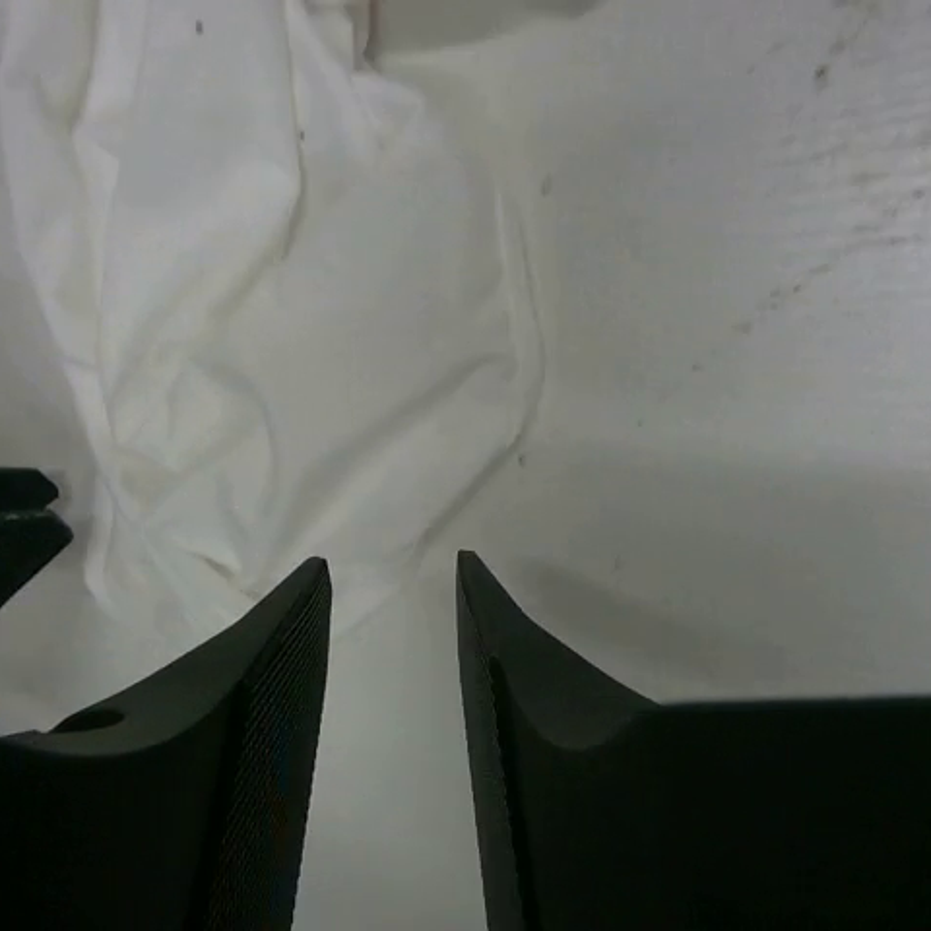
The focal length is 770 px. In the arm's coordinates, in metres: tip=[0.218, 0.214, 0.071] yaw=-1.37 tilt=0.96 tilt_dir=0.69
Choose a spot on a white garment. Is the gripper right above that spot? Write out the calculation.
White garment: at (282, 282)
Where the gripper would land: (518, 535)
Error right in the image ~ -0.075 m
Error up in the image ~ 0.071 m
Image right, in the arm's axes = (cos(yaw), sin(yaw)) = (cos(-1.37), sin(-1.37)) = (0.199, -0.980)
Image up, in the arm's axes = (-sin(yaw), cos(yaw)) = (0.980, 0.199)
Move = error right * image right + error up * image up = -0.075 * (0.199, -0.980) + 0.071 * (0.980, 0.199) = (0.055, 0.088) m
New position = tip + move = (0.218, 0.214) + (0.055, 0.088) = (0.273, 0.302) m
Distance to move = sqrt(0.055**2 + 0.088**2) = 0.104 m
Lined up (within 0.02 m)? 0.104 >= 0.02, so no
